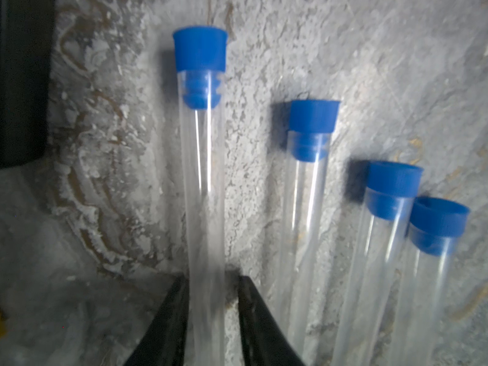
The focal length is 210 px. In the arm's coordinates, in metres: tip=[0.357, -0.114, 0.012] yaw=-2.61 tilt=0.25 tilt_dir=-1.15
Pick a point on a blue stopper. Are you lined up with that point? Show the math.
Blue stopper: at (438, 216)
Spot straight below the gripper: (216, 288)
Gap right in the image ≈ 0.089 m
Gap up in the image ≈ 0.036 m
Image right, in the arm's axes = (cos(yaw), sin(yaw)) = (cos(-2.61), sin(-2.61)) = (-0.862, -0.507)
Image up, in the arm's axes = (-sin(yaw), cos(yaw)) = (0.507, -0.862)
Move = gap right * image right + gap up * image up = 0.089 * (-0.862, -0.507) + 0.036 * (0.507, -0.862) = (-0.058, -0.076) m
Target = tip + move = (0.357, -0.114) + (-0.058, -0.076) = (0.299, -0.190) m
Length of the move = sqrt((-0.058)^2 + (-0.076)^2) = 0.096 m
Lined up (within 0.02 m)? 0.096 >= 0.02, so no
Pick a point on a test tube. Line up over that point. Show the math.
Test tube: at (393, 178)
Spot straight below the gripper: (216, 288)
Gap right in the image ≈ 0.066 m
Gap up in the image ≈ 0.052 m
Image right, in the arm's axes = (cos(yaw), sin(yaw)) = (cos(-2.61), sin(-2.61)) = (-0.862, -0.507)
Image up, in the arm's axes = (-sin(yaw), cos(yaw)) = (0.507, -0.862)
Move = gap right * image right + gap up * image up = 0.066 * (-0.862, -0.507) + 0.052 * (0.507, -0.862) = (-0.031, -0.078) m
Target = tip + move = (0.357, -0.114) + (-0.031, -0.078) = (0.326, -0.192) m
Length of the move = sqrt((-0.031)^2 + (-0.078)^2) = 0.084 m
Lined up before moving (within 0.02 m)? 0.084 >= 0.02, so no
